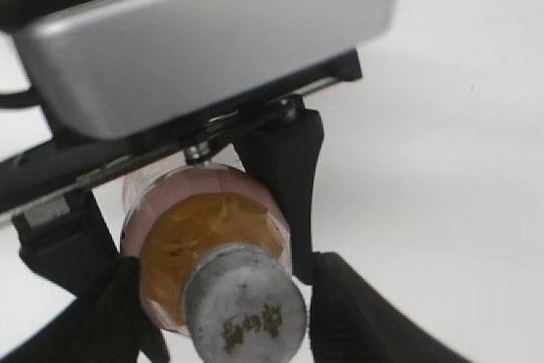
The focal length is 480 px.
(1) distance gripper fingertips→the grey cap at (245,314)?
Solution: 0.4 inches
